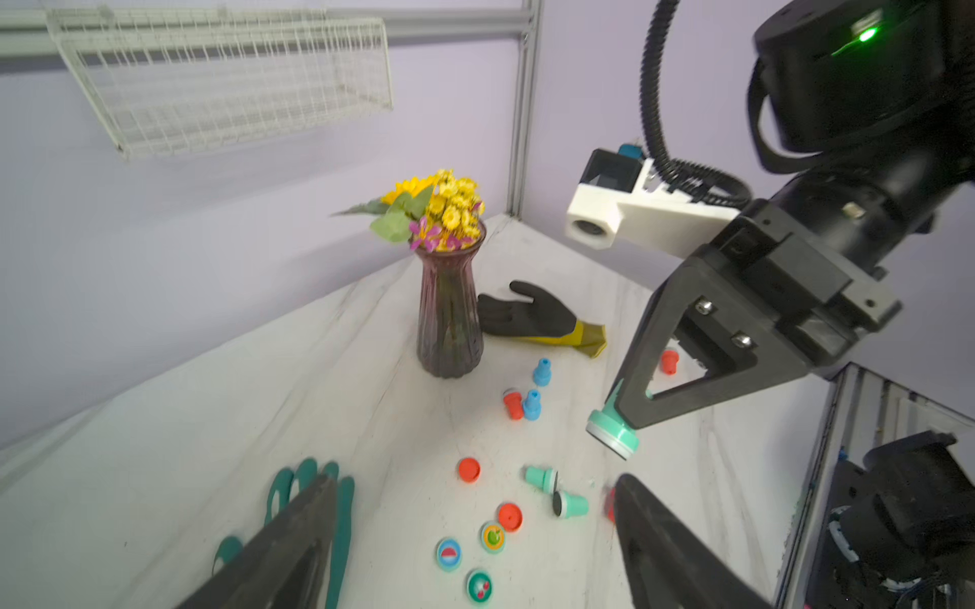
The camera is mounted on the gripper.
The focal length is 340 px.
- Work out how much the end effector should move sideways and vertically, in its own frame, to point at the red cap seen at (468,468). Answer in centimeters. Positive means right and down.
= -1.3, 27.2
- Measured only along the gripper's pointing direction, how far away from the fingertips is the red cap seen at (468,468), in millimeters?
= 224
